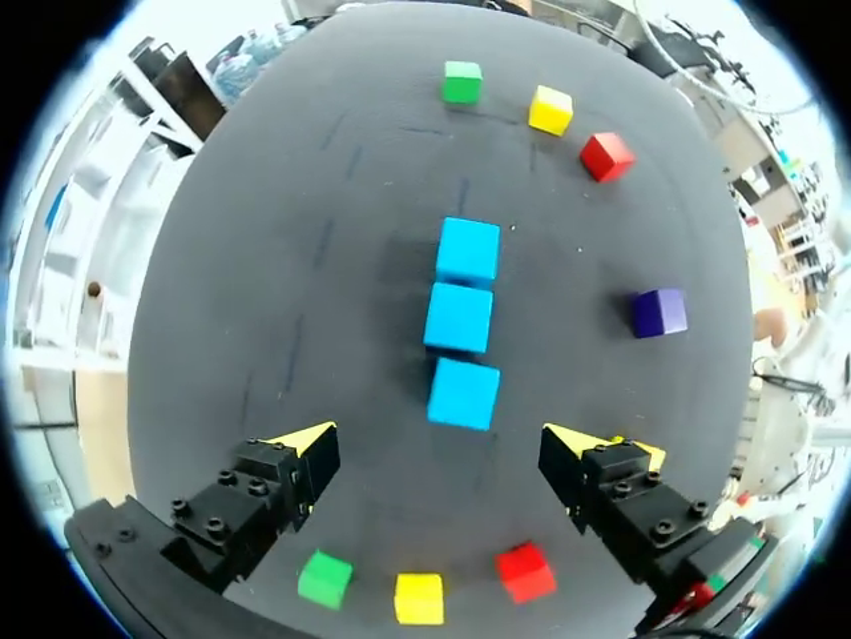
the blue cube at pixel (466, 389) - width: 0.03 metres
